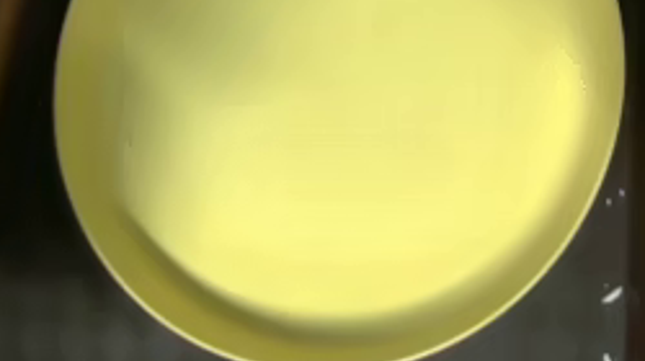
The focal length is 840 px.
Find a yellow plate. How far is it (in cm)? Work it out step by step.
Position in the image: (336, 88)
Edge pixels: (58, 85), (623, 85)
Apparent size = 623 - 58 = 565 px
Actual size ≈ 18.6 cm
Distance from the camera = focal length * actual size / apparent size = 840 * 18.6 / 565 = 27.7 cm
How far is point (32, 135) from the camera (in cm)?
31.6
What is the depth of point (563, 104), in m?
0.259
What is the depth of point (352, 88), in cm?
28.0
